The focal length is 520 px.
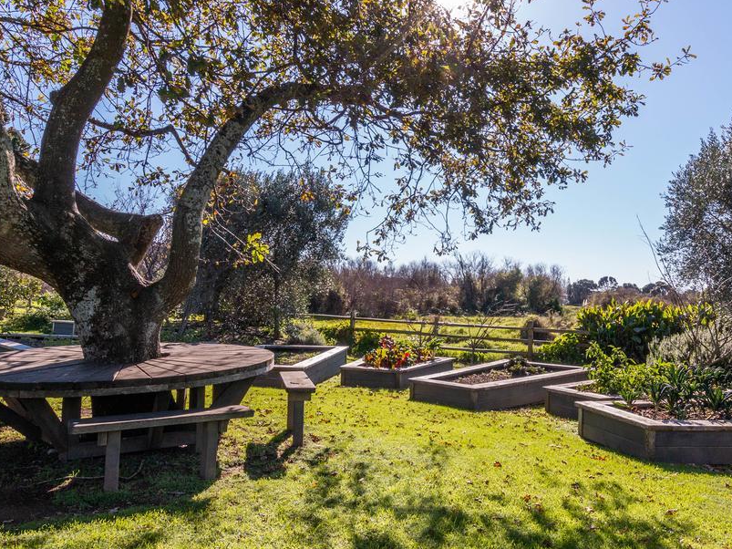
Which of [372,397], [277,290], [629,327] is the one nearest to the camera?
[372,397]

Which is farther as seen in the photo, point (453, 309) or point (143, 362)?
point (453, 309)

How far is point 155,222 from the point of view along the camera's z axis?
194 inches

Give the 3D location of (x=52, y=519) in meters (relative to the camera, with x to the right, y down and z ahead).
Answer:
(-1.95, 1.54, 3.61)

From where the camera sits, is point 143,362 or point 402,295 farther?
point 402,295

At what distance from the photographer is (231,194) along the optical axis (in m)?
7.30

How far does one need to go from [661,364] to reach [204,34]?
667 centimetres

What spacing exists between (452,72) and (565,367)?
21.2 ft

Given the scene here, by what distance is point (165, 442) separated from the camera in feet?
16.4

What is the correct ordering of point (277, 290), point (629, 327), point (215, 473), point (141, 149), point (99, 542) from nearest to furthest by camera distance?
point (99, 542) → point (215, 473) → point (141, 149) → point (629, 327) → point (277, 290)

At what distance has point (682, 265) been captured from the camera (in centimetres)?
1082

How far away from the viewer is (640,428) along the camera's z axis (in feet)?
16.8

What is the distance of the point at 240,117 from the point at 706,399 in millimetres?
5880

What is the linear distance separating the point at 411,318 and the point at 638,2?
1513cm

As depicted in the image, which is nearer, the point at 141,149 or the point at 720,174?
the point at 141,149

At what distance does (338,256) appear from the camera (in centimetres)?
1558

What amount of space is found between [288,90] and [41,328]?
13.0 meters

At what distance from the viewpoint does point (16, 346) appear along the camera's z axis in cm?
954

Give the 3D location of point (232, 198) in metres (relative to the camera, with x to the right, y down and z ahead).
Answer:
(-1.67, -1.00, 6.89)

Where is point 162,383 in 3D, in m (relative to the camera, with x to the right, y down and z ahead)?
(-1.48, 0.80, 4.10)

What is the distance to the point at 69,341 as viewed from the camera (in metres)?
11.8

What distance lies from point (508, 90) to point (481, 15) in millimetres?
764

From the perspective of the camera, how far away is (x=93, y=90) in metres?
4.73
